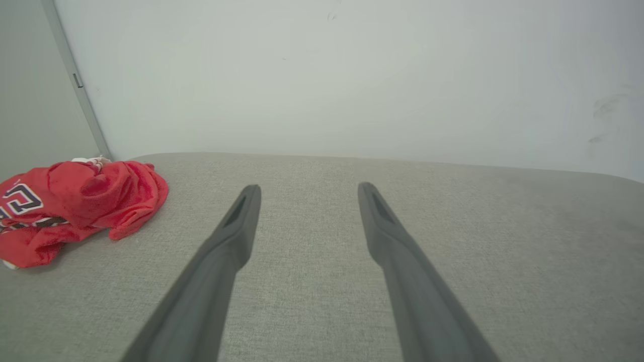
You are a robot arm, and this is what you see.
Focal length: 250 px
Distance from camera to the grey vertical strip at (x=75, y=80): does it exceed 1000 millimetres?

No

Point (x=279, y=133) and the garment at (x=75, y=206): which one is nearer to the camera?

garment at (x=75, y=206)

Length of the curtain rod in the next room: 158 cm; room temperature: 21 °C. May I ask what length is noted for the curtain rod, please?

158 cm

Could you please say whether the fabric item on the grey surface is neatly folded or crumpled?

It is crumpled in a loose heap.

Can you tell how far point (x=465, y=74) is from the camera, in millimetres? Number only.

580

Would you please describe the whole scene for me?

A gripper's two grey fingers reach in from the bottom of the view over a broad, flat grey surface. A bundle of red fabric with a black and white pattern lies at the left, and a plain pale wall stands behind the surface. The rest of the surface looks empty.

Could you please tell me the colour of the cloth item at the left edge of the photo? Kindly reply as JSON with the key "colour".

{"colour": "red"}

